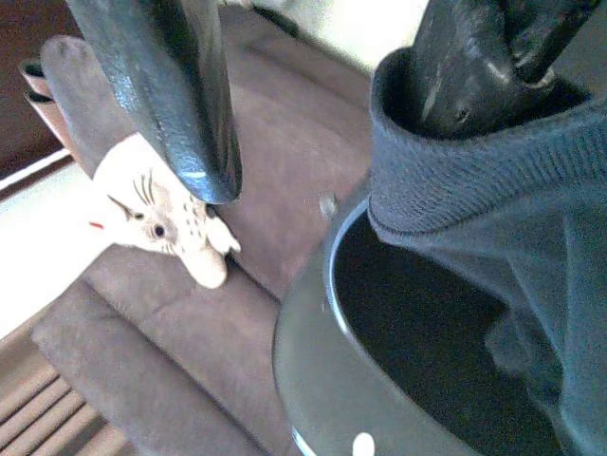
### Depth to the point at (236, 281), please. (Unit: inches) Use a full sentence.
The point at (236, 281) is at a depth of 37.2 in.

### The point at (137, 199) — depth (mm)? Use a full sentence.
The point at (137, 199) appears at a camera distance of 689 mm.

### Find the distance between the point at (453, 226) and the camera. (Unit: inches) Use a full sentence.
The camera sees the point at (453, 226) at a depth of 2.9 in.

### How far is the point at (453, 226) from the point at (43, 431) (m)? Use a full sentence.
In the real scene, the point at (453, 226) and the point at (43, 431) are separated by 1.344 m, point to point.

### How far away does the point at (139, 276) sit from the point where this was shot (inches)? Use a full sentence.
The point at (139, 276) appears at a camera distance of 38.0 in.

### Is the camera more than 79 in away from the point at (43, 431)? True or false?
False.

